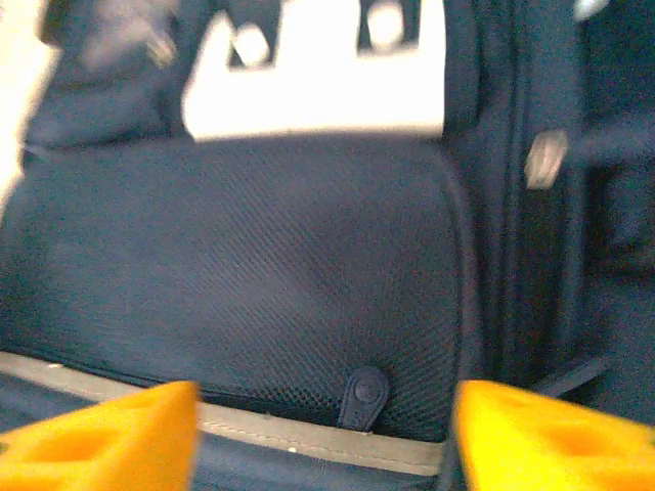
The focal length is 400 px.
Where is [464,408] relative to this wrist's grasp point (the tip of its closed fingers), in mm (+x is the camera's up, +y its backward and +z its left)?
(-2, -1, -32)

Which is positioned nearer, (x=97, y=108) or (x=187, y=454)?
(x=187, y=454)

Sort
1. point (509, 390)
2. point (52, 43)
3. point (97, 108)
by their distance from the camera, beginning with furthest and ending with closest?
point (52, 43) → point (97, 108) → point (509, 390)

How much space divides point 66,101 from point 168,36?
7.4cm

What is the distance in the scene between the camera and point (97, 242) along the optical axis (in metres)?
0.178

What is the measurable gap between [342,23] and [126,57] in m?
0.134

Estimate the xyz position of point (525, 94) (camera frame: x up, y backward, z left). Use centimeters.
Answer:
(5.7, -14.6, -7.2)

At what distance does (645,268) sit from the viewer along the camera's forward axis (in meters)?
0.125

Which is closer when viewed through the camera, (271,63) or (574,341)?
(574,341)

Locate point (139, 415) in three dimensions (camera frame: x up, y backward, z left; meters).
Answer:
(-0.030, -0.073, 0.034)

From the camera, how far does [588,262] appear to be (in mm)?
133

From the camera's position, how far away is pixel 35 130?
0.230 metres

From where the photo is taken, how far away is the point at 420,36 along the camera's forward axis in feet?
0.491

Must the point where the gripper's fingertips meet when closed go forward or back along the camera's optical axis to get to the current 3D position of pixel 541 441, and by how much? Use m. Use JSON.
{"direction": "back", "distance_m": 0.029}

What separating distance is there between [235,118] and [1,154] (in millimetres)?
410

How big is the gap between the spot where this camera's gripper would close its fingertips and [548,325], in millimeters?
83

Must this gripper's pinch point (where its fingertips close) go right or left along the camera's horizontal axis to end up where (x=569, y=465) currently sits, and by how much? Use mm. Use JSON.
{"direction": "right", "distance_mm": 35}

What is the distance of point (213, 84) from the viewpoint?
0.601 ft

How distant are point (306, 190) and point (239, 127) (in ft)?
0.161

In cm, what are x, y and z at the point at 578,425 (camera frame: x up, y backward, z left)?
(-3.1, -7.1, -4.5)

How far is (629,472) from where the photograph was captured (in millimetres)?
58

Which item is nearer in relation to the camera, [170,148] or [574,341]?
[574,341]

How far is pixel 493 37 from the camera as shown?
5.99 inches

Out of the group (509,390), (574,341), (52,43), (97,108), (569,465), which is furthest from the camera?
(52,43)

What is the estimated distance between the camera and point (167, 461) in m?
0.078

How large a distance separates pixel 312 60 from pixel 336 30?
0.053 feet

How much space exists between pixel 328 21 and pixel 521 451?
168mm
